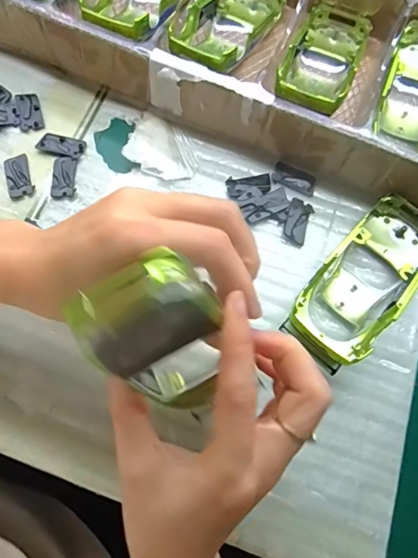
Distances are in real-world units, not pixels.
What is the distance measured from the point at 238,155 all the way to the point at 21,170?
0.530ft

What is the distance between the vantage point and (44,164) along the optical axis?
0.321 meters

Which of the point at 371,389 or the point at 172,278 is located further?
the point at 371,389

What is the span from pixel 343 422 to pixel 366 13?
1.070 feet

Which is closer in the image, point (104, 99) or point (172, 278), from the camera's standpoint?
point (172, 278)

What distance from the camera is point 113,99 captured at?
345 millimetres

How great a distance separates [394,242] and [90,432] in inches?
9.54

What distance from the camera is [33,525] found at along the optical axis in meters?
0.374

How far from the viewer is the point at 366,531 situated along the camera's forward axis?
0.876ft

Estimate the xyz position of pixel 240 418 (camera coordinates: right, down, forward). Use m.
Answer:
(0.013, 0.055, 0.180)

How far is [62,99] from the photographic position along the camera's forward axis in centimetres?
34.1

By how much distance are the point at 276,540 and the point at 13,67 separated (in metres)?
0.382

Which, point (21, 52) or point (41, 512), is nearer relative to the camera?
point (21, 52)

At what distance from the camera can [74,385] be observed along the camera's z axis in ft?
0.897

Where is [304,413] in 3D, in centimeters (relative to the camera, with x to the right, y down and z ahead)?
(4.1, 5.7, 19.4)

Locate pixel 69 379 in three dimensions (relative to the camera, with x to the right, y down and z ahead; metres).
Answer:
(-0.086, 0.061, 0.274)

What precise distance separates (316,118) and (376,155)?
1.89 inches

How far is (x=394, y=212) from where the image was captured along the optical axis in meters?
0.321

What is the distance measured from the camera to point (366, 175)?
314mm

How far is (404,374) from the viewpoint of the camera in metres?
0.295

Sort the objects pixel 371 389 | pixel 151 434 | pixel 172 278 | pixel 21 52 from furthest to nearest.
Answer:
pixel 21 52 > pixel 371 389 > pixel 151 434 > pixel 172 278

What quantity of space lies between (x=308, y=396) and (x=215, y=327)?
0.053m

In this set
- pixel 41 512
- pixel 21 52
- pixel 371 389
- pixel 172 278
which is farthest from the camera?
pixel 41 512
